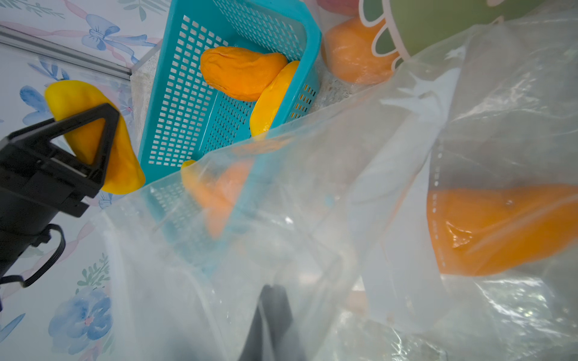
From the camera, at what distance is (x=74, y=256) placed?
1.847ft

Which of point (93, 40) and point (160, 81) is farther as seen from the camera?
point (93, 40)

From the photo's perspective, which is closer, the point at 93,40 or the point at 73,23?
the point at 73,23

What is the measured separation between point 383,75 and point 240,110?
0.244m

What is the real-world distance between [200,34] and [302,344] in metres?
0.430

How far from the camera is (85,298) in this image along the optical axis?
57.5 cm

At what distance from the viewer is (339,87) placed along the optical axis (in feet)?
0.908

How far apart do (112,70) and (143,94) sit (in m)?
0.155

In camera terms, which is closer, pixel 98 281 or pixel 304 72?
pixel 304 72

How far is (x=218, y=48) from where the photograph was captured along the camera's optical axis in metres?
0.314

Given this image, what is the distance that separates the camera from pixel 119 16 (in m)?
0.460

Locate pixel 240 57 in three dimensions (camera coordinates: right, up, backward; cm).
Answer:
(-5.4, 17.0, -30.0)

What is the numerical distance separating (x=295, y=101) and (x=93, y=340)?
2.751 feet

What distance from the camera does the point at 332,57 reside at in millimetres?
211

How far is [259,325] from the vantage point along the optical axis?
7.0 cm

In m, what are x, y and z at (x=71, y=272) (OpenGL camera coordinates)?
(-0.565, -0.235, -0.556)

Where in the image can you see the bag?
(312, 203)

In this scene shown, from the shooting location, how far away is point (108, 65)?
2.034ft
